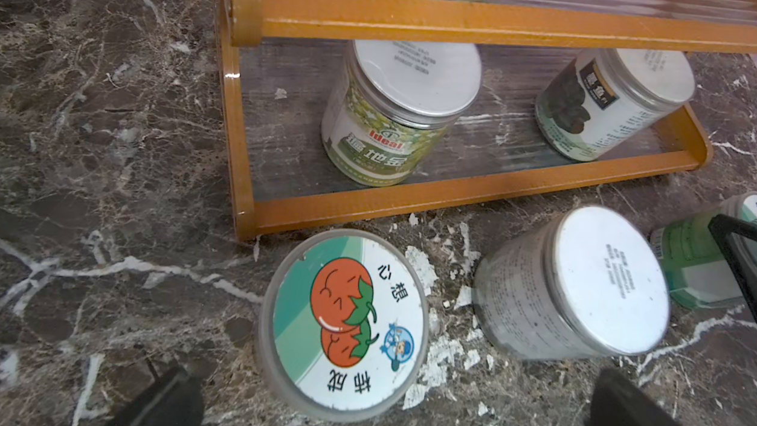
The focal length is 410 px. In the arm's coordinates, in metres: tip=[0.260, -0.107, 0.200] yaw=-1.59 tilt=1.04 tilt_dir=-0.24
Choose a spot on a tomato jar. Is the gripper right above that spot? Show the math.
Tomato jar: at (342, 329)
Where the gripper would land: (315, 400)
Offset right in the image ≈ 0.009 m
Offset up in the image ≈ 0.027 m
Image right, in the arm's axes = (cos(yaw), sin(yaw)) = (cos(-1.59), sin(-1.59)) = (-0.019, -1.000)
Image up, in the arm's axes = (-sin(yaw), cos(yaw)) = (1.000, -0.019)
Move = offset right * image right + offset up * image up = 0.009 * (-0.019, -1.000) + 0.027 * (1.000, -0.019) = (0.027, -0.010) m
Goal = tip + move = (0.260, -0.107) + (0.027, -0.010) = (0.287, -0.117) m
Distance to move = sqrt(0.027^2 + (-0.010)^2) = 0.029 m
Lined up (within 0.02 m)? 0.029 >= 0.02, so no
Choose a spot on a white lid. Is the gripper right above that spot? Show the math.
White lid: at (426, 77)
Where the gripper would land: (315, 400)
Offset right in the image ≈ 0.044 m
Offset up in the image ≈ 0.153 m
Image right, in the arm's axes = (cos(yaw), sin(yaw)) = (cos(-1.59), sin(-1.59)) = (-0.019, -1.000)
Image up, in the arm's axes = (-sin(yaw), cos(yaw)) = (1.000, -0.019)
Move = offset right * image right + offset up * image up = 0.044 * (-0.019, -1.000) + 0.153 * (1.000, -0.019) = (0.152, -0.047) m
Goal = tip + move = (0.260, -0.107) + (0.152, -0.047) = (0.412, -0.154) m
Distance to move = sqrt(0.152^2 + (-0.047)^2) = 0.159 m
Lined up (within 0.02 m)? 0.159 >= 0.02, so no
